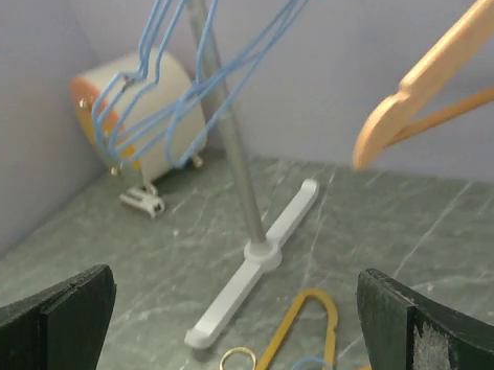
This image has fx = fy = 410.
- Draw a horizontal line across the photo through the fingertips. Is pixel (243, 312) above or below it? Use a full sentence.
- Pixel (243, 312) appears below the fingertips in the photo.
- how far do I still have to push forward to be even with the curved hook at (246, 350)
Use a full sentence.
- Projected onto the approach axis, the distance from the fingertips to the curved hook at (246, 350) comes to 0.135 m.
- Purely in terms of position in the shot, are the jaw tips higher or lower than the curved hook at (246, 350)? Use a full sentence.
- In the shot, the jaw tips appear higher than the curved hook at (246, 350).
